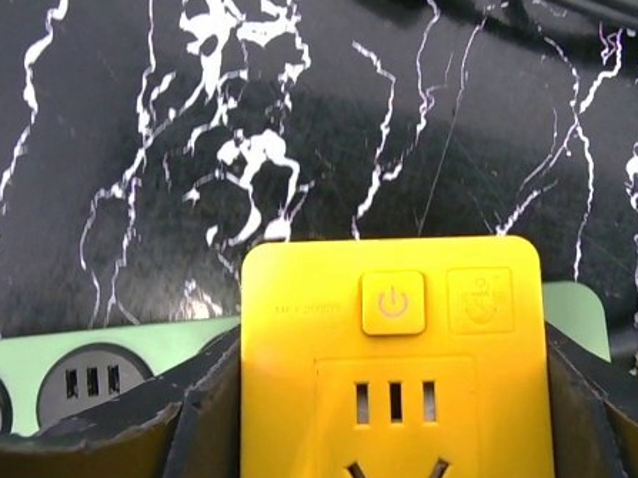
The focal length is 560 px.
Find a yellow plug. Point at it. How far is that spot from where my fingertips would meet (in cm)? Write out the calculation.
Where the fingertips would meet: at (392, 323), depth ≈ 14.9 cm
Yellow plug: at (398, 433), depth ≈ 10.5 cm
Ahead = object depth − fingertip depth = 10.5 − 14.9 = -4.4 cm
Right of the fingertips ≈ 0.2 cm
Down from the fingertips ≈ 1.5 cm
Total distance = √(ahead² + right² + down²) = √((-4.4)² + 0.2² + 1.5²) = 4.7 cm
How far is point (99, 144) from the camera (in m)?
0.203
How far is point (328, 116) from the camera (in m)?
0.204
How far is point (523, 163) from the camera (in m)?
0.203
